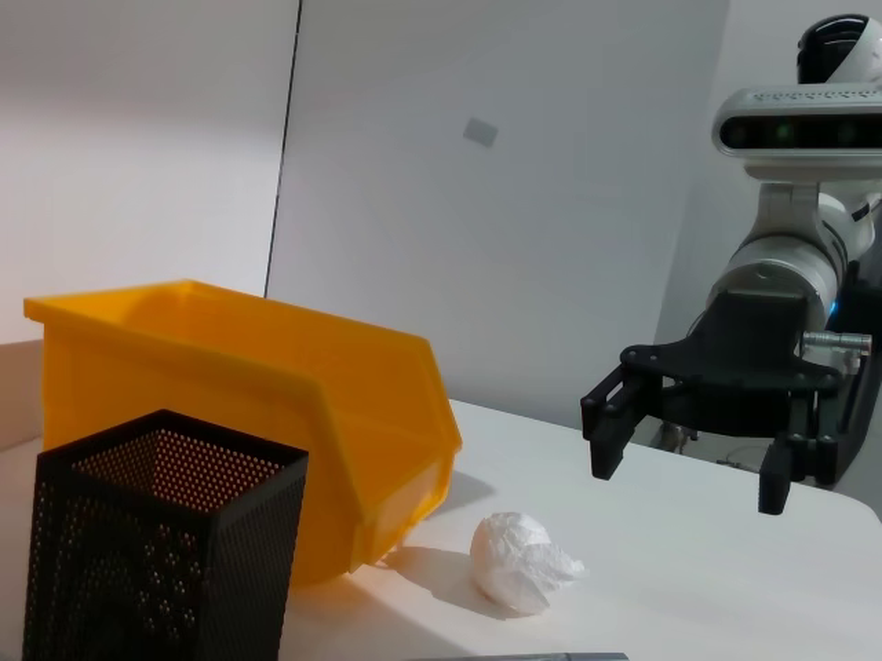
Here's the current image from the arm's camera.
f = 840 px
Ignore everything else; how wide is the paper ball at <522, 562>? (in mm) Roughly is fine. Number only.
52
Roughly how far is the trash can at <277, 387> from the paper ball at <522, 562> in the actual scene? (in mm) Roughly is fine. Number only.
160
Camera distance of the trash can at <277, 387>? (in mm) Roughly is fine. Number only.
404
